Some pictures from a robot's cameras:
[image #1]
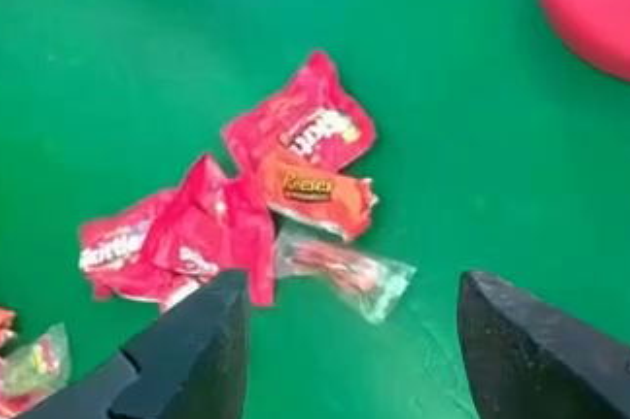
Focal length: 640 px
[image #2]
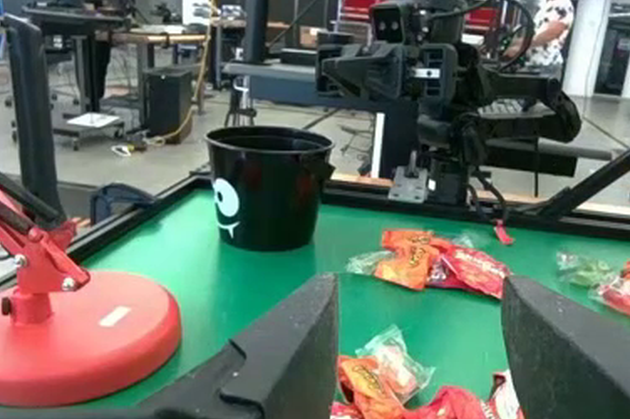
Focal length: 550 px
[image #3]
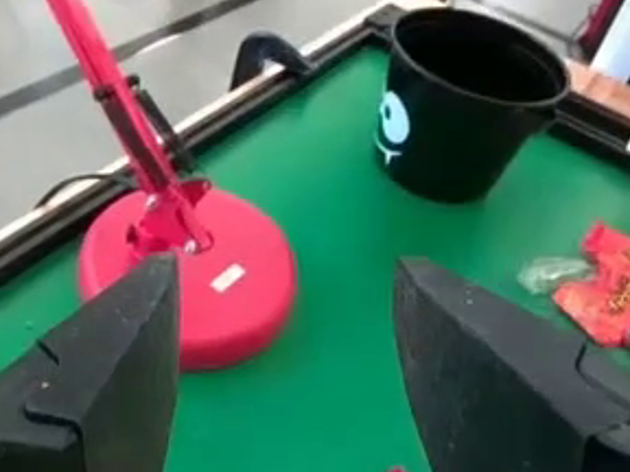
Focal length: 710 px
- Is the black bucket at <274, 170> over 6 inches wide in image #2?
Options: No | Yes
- No
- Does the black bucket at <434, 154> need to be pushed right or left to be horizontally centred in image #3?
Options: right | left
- left
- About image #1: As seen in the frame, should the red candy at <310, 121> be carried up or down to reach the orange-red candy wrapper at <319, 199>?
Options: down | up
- down
